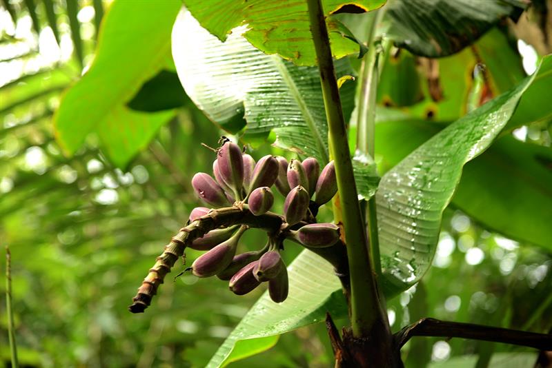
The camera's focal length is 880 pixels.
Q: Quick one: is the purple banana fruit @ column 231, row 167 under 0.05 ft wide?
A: no
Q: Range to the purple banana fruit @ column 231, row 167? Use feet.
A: 3.8 ft
